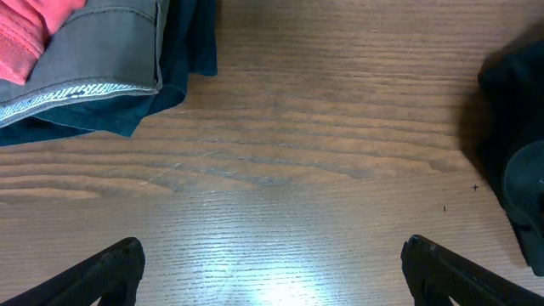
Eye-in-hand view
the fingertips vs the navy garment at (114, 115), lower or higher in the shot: lower
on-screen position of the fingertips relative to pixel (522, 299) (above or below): above
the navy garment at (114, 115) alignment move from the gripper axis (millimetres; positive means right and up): [-105, 15]
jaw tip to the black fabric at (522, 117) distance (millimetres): 285
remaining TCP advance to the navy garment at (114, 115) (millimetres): 103
